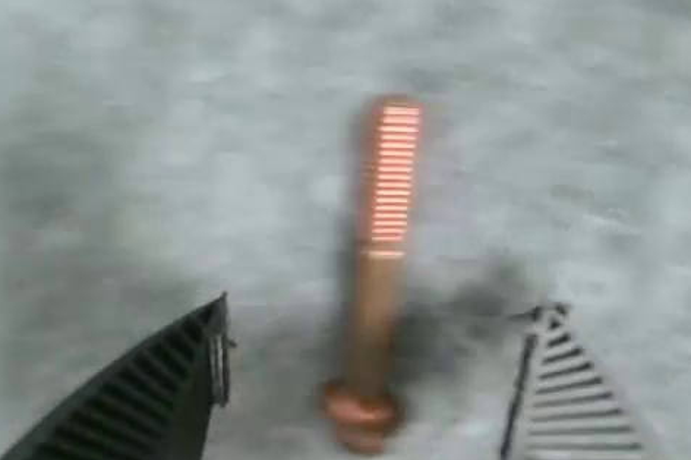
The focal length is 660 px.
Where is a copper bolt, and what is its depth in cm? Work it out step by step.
Location: (359, 402)
Opposite edges: (358, 451), (384, 99)
Size in pixels = √((384 - 358)² + (451 - 99)²) = 353 px
True size ≈ 7.8 cm
Depth = focal length × true size / size in pixels = 660 × 7.8 / 353 = 14.6 cm
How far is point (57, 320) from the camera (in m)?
0.180
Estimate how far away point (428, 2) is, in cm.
11.8
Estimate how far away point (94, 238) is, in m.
0.166
